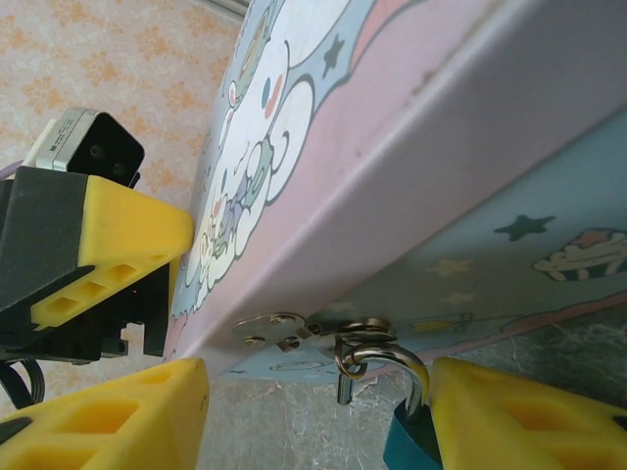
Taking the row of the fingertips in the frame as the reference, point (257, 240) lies above it.
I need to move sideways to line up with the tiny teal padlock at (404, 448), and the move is 2.2 centimeters right.
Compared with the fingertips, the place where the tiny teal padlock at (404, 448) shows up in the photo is lower.
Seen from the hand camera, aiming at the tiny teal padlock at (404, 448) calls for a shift down.
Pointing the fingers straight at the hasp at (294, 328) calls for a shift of 0.5 centimeters left and 1.7 centimeters up.
